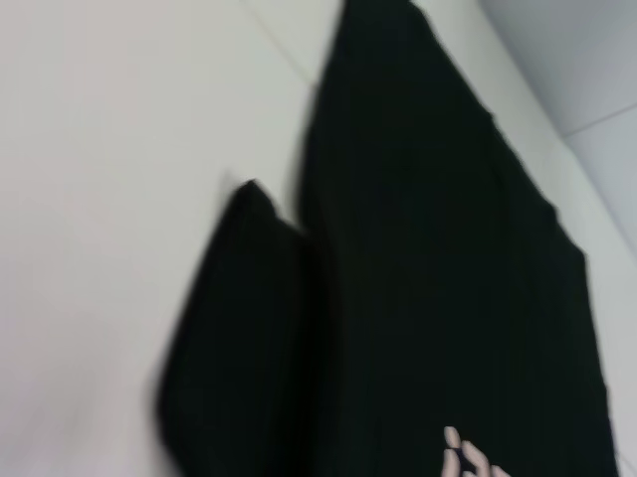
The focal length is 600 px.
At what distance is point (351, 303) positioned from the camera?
0.332m

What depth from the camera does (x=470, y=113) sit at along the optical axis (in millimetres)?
658

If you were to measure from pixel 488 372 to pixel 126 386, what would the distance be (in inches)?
12.63

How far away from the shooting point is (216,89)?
0.323 metres

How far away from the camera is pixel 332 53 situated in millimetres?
450

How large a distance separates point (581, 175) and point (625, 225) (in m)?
0.176

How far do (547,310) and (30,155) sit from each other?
547mm

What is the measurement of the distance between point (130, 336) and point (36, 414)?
0.148 ft

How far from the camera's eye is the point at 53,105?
235 millimetres

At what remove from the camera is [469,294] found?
487 millimetres

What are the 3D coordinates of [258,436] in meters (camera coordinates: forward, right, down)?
(0.256, -0.022, 0.082)

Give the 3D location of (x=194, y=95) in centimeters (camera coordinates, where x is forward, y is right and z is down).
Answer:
(30.6, -5.9, -7.4)

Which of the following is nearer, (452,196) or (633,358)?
(452,196)

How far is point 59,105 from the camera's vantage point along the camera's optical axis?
23.8 cm

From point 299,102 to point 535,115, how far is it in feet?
2.171

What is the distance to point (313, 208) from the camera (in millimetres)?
353

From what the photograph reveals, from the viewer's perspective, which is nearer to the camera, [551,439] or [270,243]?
[270,243]

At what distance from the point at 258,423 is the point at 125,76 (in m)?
0.164

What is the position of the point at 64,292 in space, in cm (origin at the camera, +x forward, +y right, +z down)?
(21.0, -8.5, 1.7)

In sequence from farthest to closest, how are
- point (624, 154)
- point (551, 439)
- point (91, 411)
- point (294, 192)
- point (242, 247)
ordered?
point (624, 154), point (551, 439), point (294, 192), point (242, 247), point (91, 411)

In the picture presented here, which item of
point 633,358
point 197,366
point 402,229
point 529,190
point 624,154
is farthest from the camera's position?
point 624,154

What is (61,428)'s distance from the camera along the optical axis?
193 millimetres

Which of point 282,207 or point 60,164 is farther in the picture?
point 282,207
